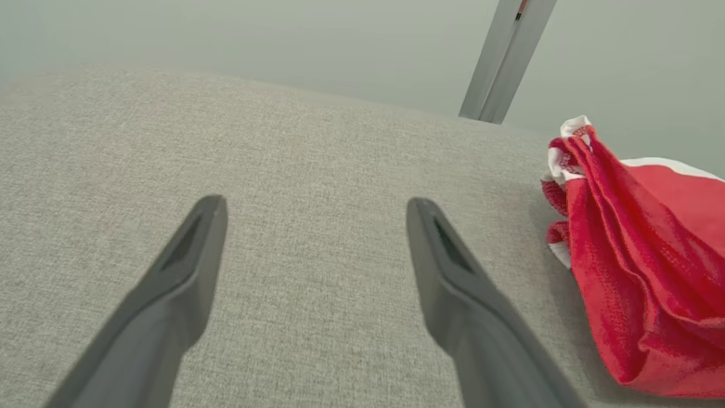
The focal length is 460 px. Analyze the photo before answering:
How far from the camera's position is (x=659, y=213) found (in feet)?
0.779

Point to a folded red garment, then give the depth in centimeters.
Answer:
(684, 278), 22.1 centimeters

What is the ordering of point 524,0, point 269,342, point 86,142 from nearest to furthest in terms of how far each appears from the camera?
point 269,342 → point 86,142 → point 524,0

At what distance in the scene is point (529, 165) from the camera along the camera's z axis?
391mm

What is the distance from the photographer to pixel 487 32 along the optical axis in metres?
0.694

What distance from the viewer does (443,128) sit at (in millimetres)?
425

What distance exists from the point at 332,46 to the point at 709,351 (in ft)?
2.024

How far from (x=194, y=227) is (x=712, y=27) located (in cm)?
83.8

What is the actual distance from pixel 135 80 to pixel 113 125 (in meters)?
0.096

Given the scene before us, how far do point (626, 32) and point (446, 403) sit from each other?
2.254ft

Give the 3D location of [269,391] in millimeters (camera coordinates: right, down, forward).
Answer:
(-39, 80, 190)

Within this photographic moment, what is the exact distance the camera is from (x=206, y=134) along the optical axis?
32.9 centimetres

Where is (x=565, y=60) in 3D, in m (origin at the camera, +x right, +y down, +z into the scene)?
(0.307, -0.219, 0.720)

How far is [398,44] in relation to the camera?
706mm

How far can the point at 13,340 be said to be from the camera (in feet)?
0.586

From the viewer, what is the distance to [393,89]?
2.464 ft

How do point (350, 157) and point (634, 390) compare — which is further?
point (350, 157)

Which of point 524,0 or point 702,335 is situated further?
point 524,0
